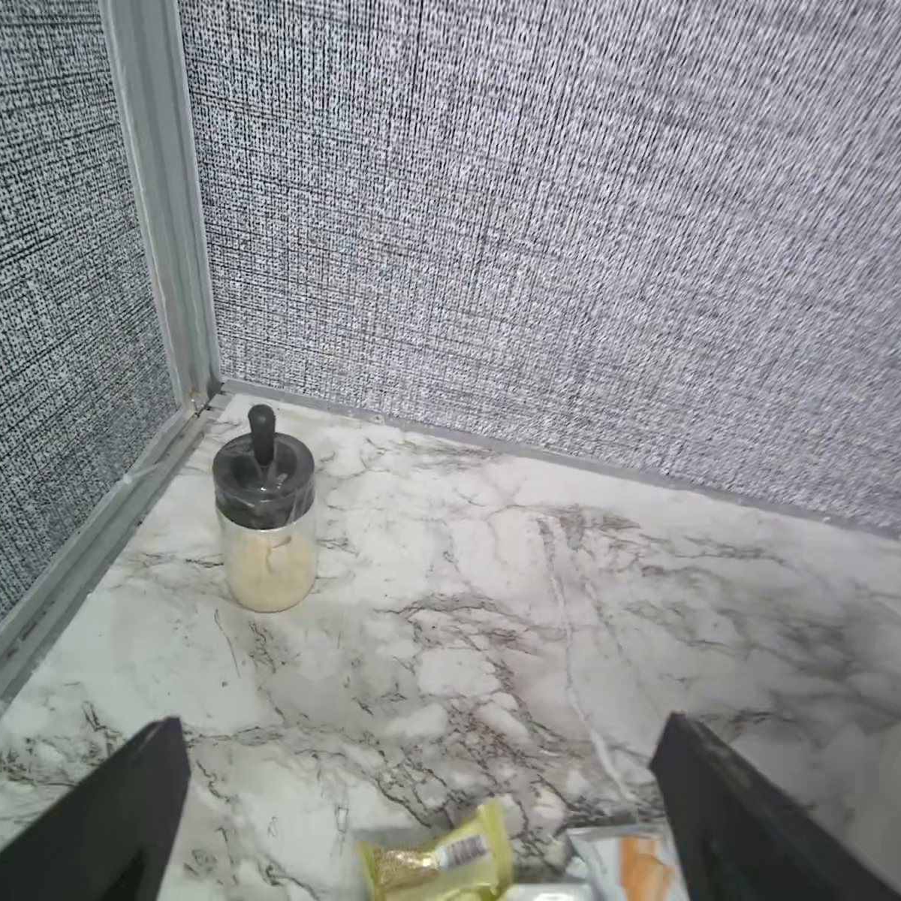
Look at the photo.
Question: Robot, is the flatter yellow-green packet under 20 in from your finger tips?
Answer: Yes

